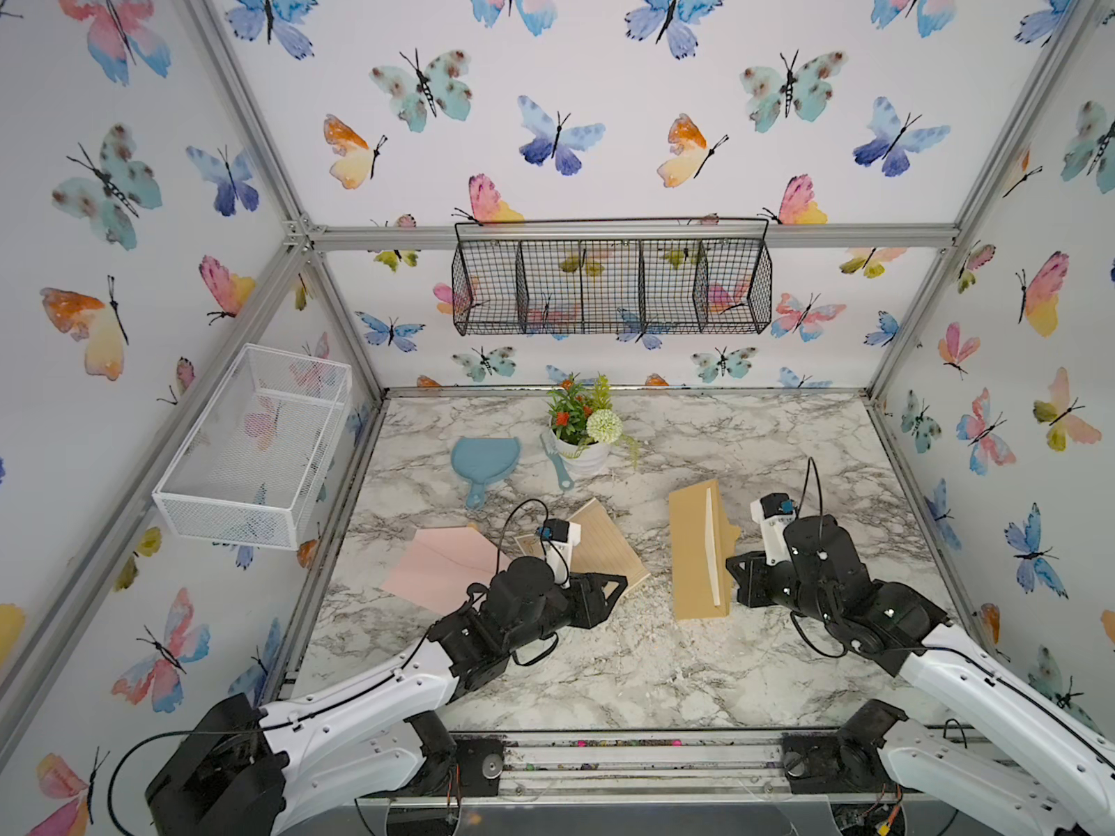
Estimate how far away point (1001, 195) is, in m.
0.878
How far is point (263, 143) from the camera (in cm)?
82.1
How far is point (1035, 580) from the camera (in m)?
0.815
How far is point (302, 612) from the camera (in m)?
0.956
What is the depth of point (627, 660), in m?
0.856
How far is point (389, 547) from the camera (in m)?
0.981
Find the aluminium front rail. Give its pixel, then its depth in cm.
(723, 765), 76.6 cm
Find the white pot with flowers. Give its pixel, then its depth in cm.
(583, 424), 96.9 cm
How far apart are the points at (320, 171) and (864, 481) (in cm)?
116.4
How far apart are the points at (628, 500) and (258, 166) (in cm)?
84.7
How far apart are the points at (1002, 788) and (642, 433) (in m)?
0.802
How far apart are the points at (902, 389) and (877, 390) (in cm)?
6.0
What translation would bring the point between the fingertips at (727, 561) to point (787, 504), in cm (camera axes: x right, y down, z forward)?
5.6, -9.6, -9.2
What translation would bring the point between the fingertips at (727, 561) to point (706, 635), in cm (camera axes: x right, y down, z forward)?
-1.2, 14.5, 9.7
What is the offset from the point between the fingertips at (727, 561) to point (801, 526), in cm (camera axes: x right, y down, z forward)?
4.4, -7.9, -17.2
